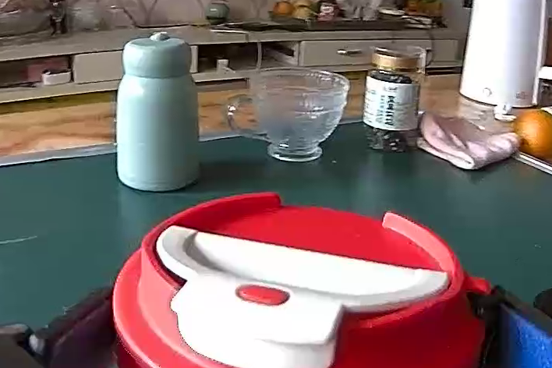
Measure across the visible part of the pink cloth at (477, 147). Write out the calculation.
Actual size ≈ 12.0 cm
Opposite edges: (420, 131), (509, 157)
Size in pixels = √((509 − 420)² + (157 − 131)²) = 93 px
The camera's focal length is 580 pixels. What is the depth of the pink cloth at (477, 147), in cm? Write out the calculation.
Distance = focal length × actual size ÷ size in pixels = 580 × 12.0 ÷ 93 = 74.8 cm
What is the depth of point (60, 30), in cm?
230.2
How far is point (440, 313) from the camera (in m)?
0.115
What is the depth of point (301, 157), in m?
0.677
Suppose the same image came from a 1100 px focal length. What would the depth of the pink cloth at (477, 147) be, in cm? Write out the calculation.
Distance = focal length × actual size ÷ size in pixels = 1100 × 12.0 ÷ 93 = 141.9 cm
